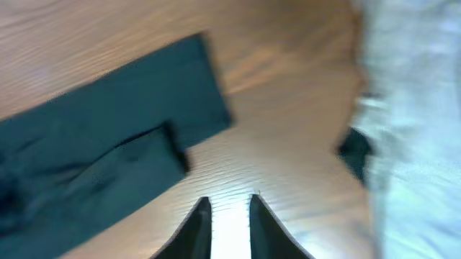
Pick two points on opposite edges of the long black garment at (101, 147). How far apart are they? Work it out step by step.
Physical span ≈ 19.1 cm
Endpoints: (75, 90), (131, 212)
Apparent span = √((131 − 75)² + (212 − 90)²) = 134 px
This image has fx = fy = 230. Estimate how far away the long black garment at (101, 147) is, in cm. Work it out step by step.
Depth = focal length × physical span ÷ apparent span = 230 × 19.1 ÷ 134 = 32.8 cm
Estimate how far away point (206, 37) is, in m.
0.289
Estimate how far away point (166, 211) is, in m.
0.306
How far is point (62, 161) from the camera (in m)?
0.340
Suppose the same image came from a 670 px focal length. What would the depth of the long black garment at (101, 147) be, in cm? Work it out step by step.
Depth = focal length × physical span ÷ apparent span = 670 × 19.1 ÷ 134 = 95.5 cm
